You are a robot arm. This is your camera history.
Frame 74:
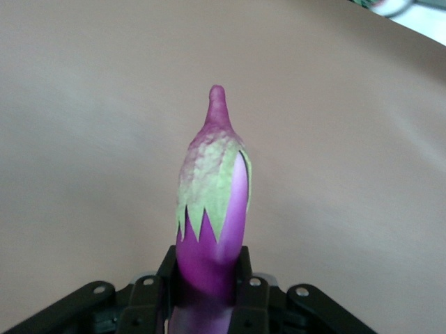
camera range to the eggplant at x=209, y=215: 12 centimeters
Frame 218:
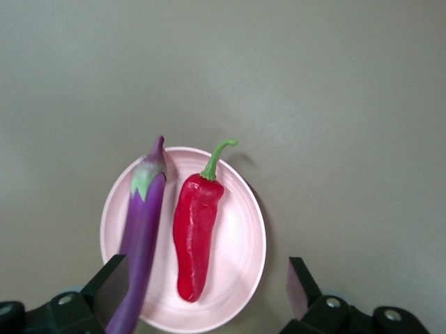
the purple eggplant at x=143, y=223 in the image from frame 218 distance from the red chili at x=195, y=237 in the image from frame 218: 6 centimeters
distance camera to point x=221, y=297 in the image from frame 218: 29 centimeters
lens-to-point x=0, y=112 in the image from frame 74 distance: 29 centimeters
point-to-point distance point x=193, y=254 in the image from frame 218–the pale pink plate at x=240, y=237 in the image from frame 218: 5 centimeters
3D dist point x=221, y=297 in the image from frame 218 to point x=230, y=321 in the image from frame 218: 3 centimeters
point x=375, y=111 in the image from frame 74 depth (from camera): 31 centimeters
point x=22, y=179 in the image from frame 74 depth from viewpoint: 29 centimeters
